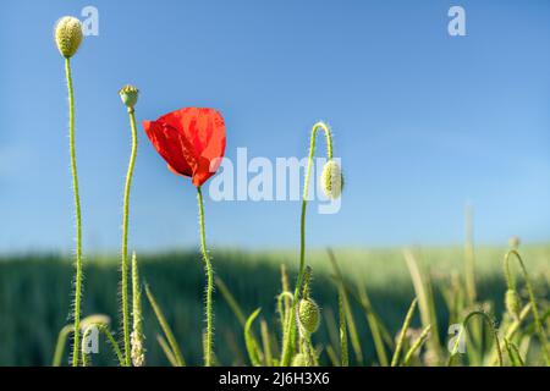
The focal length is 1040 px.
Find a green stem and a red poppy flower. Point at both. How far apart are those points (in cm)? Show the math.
Green stem: at (77, 221), depth ≈ 49.1 cm
Red poppy flower: at (190, 142), depth ≈ 51.1 cm
Difference across the image ≈ 6.4 cm
Depth difference = 51.1 - 49.1 = 2.0 cm
Distance = √(difference across the image² + depth difference²) = √(6.4² + 2.0²) = 6.7 cm
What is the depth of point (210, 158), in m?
0.508
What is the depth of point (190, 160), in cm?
51.0
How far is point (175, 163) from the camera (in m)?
0.509
